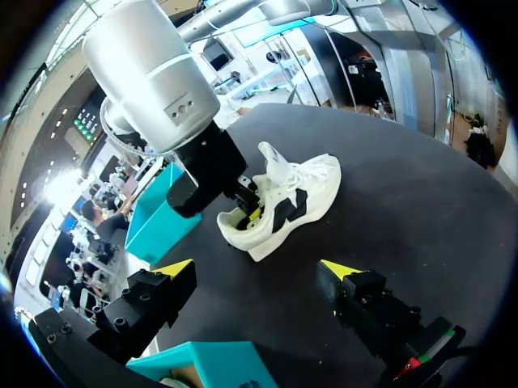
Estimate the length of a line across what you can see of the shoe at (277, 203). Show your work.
Actual size: about 21.2 cm
Edges: (249, 253), (302, 163)
Apparent size = sqrt((302 - 249)^2 + (253 - 163)^2) = 104 px
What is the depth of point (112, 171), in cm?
495.9
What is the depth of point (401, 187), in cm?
25.7
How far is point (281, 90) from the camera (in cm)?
366.1
